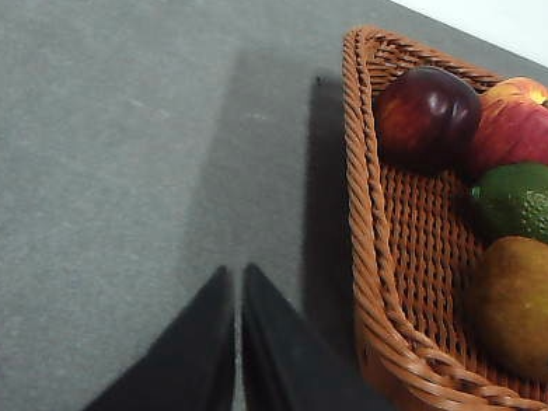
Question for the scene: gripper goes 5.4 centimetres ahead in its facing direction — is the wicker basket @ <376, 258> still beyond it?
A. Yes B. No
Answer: A
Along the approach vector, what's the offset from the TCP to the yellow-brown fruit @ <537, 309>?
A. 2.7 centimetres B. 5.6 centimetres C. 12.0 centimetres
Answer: C
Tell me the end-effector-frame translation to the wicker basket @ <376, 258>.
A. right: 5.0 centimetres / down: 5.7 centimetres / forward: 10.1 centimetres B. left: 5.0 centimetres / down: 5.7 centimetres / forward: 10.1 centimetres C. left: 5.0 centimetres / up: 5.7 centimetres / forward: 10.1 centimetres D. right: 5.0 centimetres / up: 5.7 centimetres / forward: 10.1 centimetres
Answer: A
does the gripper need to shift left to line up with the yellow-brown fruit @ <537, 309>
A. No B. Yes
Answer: A
